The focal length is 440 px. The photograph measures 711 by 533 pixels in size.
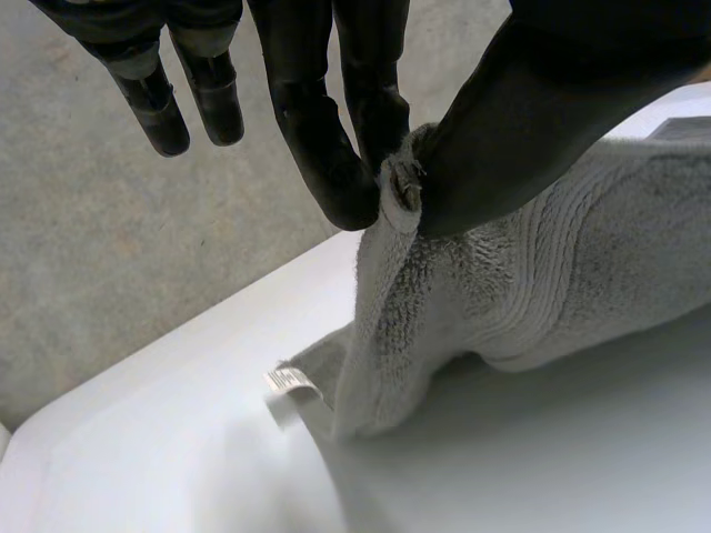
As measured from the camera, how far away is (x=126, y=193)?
2.079 ft

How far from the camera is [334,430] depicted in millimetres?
319

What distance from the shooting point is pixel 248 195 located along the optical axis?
72.3cm

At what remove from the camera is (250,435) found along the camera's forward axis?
14.58 inches

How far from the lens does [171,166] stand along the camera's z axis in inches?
25.90

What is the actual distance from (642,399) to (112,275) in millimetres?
661

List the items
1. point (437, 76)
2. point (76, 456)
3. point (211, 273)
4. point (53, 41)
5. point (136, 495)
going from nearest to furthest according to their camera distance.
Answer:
point (136, 495) < point (76, 456) < point (53, 41) < point (211, 273) < point (437, 76)

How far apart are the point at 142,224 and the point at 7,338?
0.234 metres

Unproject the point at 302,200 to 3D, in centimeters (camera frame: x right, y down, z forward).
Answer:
(-9.5, -12.4, 77.2)

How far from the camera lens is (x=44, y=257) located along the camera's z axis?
0.598 m

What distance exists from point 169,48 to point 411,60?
0.437m

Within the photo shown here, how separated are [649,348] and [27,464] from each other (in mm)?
623

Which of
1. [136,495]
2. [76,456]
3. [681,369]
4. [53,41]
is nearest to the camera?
[681,369]

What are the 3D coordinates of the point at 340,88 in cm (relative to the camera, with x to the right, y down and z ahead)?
(-2.8, -32.2, 76.8)

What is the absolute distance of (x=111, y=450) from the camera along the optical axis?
44.1 cm

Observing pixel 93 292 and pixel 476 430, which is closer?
pixel 476 430

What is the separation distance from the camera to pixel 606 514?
0.689 ft

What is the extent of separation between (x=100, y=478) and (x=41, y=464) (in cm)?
12.6

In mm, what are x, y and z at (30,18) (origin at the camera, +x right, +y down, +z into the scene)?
(-413, -320, 549)

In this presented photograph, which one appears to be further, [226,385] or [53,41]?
[53,41]

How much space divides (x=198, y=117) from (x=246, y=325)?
0.331 m

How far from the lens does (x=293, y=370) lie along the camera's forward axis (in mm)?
424
